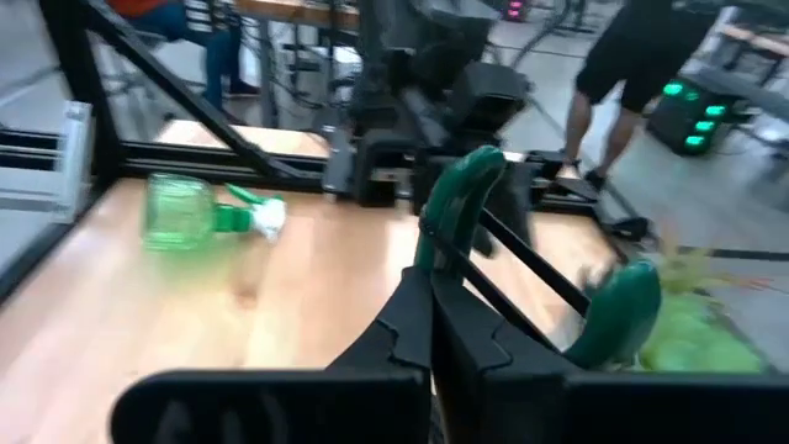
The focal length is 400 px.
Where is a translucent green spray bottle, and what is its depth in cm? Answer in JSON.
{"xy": [185, 216], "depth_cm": 44.7}
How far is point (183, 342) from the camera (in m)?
0.377
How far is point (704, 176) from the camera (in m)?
2.806
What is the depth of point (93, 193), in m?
0.519
